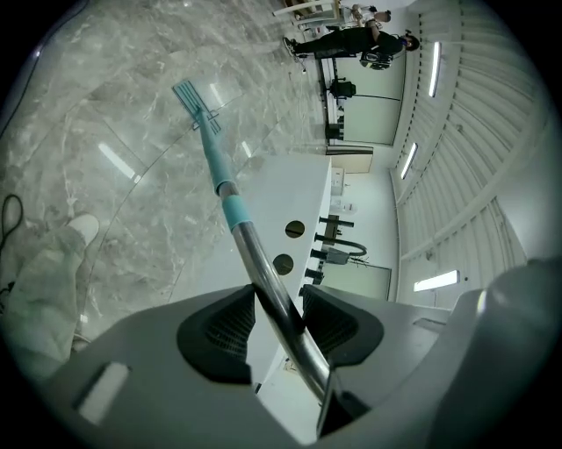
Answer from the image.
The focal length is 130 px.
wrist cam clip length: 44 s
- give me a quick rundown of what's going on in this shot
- A gripper with black ribbed pads is holding a metal pole with a teal slotted head at its far end, over a shiny grey floor. The view is turned sideways, with a white table with round holes beside the pole. There are people in the background and strip lights on a ribbed ceiling.
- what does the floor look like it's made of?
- It looks like glossy, marble-patterned tile.
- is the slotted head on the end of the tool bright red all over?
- No, the slotted head is teal, not red.
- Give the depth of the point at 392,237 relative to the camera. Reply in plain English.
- The point at 392,237 appears at a camera distance of 3481 millimetres.
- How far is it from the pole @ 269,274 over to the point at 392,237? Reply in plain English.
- The distance from the pole @ 269,274 to the point at 392,237 is 4916 millimetres.
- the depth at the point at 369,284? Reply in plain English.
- Measured from the camera, the point at 369,284 is 3158 millimetres away.
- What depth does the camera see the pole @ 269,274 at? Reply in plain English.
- The scene depth at the pole @ 269,274 is 100 millimetres.
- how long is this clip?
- 44 s
